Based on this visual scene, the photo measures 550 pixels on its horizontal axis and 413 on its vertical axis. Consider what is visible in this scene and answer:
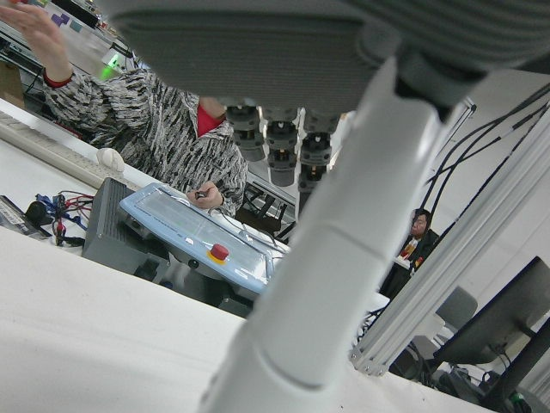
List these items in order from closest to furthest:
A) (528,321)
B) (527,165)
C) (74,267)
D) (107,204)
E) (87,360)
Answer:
(87,360), (74,267), (527,165), (107,204), (528,321)

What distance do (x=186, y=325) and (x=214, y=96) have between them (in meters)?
0.421

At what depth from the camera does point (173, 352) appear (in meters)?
0.415

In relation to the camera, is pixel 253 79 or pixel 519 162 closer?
pixel 253 79

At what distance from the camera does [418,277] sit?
0.651m

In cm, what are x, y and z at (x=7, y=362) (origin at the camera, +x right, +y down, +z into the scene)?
(-20.0, 11.7, 29.4)

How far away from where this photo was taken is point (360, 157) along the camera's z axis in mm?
72

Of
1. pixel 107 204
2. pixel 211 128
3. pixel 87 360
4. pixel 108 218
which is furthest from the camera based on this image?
pixel 211 128

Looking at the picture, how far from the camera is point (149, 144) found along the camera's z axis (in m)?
1.293

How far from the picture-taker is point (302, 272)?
0.070 meters

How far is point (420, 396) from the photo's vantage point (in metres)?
0.717

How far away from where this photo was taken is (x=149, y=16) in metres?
0.076

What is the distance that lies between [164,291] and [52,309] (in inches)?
5.95

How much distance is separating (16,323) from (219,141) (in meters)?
1.125

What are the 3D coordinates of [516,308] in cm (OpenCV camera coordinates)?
(62.2, 26.9, 102.8)

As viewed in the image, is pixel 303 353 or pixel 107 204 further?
pixel 107 204

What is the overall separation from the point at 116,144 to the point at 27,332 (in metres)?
1.038

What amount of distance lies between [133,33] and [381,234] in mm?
62

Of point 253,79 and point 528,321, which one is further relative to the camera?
point 528,321

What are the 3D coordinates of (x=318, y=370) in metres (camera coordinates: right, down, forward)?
(0.007, 0.029, 0.069)

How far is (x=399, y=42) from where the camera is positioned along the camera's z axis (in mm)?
72

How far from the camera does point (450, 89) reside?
0.070 metres

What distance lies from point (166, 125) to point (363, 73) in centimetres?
129.5
